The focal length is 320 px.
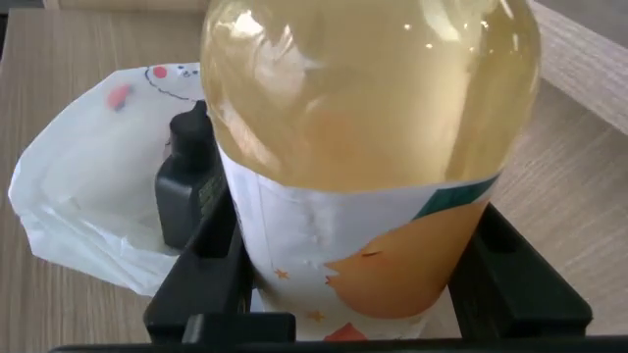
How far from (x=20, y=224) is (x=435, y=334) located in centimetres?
38.1

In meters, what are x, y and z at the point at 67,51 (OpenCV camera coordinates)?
(-0.339, -0.173, 0.439)

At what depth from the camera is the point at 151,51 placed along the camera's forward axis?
0.492 metres

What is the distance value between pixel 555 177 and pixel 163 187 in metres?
0.349

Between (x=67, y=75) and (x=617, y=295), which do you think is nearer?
(x=617, y=295)

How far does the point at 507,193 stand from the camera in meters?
0.334

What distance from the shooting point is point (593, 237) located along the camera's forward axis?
279 millimetres

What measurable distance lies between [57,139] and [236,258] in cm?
25.3

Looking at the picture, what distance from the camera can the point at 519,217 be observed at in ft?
1.071

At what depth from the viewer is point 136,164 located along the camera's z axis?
32.2 centimetres

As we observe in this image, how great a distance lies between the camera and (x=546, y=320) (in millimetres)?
67

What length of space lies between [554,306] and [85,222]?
0.860 feet

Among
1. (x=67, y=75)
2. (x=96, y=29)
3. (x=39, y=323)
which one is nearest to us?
(x=39, y=323)

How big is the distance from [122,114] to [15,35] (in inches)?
11.84

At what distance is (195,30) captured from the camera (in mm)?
571

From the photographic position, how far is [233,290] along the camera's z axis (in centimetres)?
7.8

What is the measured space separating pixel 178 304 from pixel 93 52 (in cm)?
51.5

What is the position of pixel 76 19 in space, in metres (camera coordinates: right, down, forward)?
(-0.371, -0.247, 0.498)

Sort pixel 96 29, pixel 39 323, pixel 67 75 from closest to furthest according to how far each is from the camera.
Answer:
pixel 39 323 < pixel 67 75 < pixel 96 29

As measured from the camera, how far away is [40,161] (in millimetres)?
243

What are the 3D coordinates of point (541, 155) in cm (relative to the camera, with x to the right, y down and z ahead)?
(22.1, -2.0, 30.7)

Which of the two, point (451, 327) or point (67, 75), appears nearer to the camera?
point (451, 327)

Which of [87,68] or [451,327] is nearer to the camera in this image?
[451,327]
